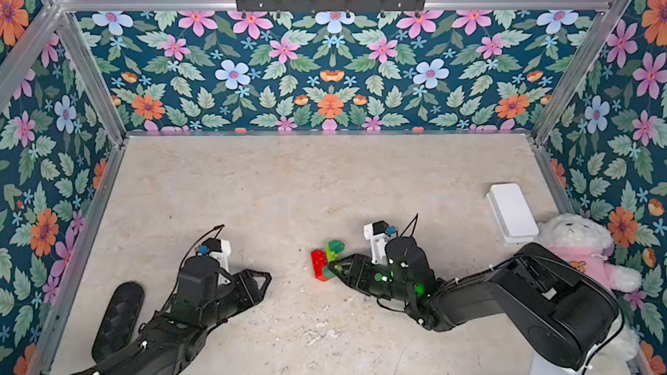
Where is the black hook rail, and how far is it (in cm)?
(313, 3), 94.5 cm
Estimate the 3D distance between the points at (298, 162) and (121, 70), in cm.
49.7
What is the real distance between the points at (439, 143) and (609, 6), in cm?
47.8
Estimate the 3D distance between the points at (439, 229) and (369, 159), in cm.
26.1
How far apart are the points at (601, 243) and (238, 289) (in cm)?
75.2
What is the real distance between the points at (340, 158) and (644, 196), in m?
0.664
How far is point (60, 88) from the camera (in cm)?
100.7
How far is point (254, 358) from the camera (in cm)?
86.0
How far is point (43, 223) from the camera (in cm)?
95.1
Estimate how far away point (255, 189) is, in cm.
110.7
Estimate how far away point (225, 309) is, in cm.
75.7
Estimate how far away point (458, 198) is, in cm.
110.2
